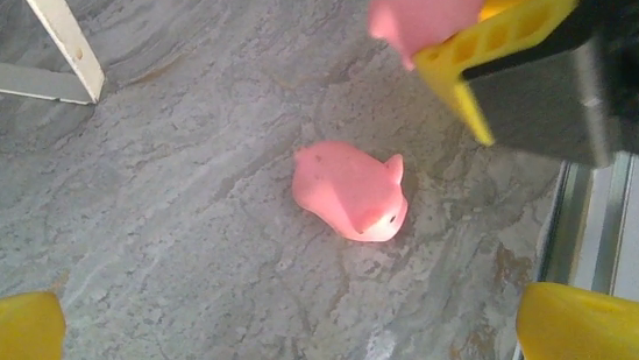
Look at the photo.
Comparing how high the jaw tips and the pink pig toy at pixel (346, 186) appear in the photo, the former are lower.
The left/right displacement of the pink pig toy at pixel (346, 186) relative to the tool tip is 2.1 centimetres right.
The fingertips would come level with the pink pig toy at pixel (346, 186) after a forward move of 7.1 centimetres.
